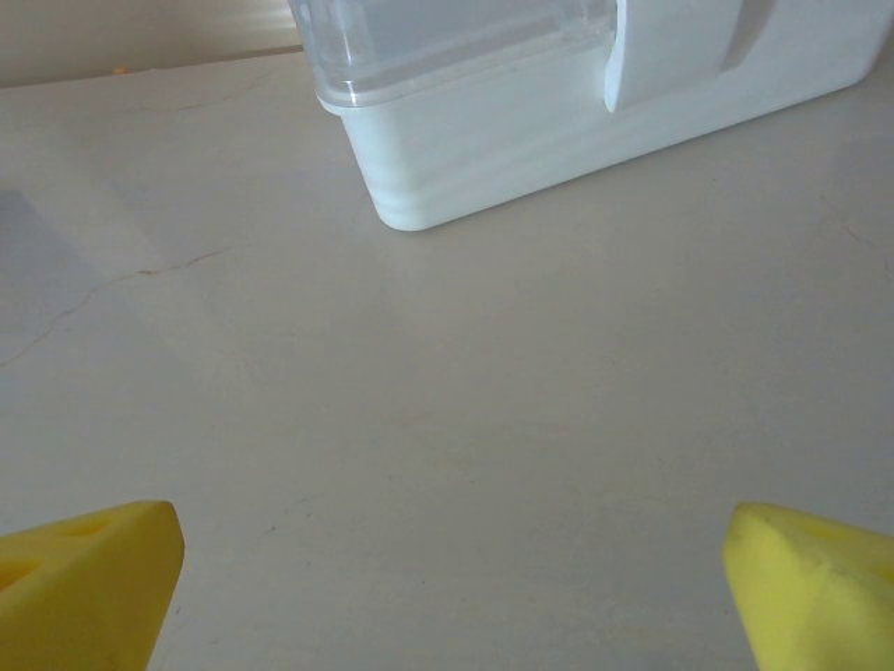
Q: To carry something from the translucent lid over to the white handle, which direction in the camera image does the arm travel, left or right?
A: Right.
Q: Would a sideways shift to the camera's left take the gripper away from or toward the white handle?
A: Away from.
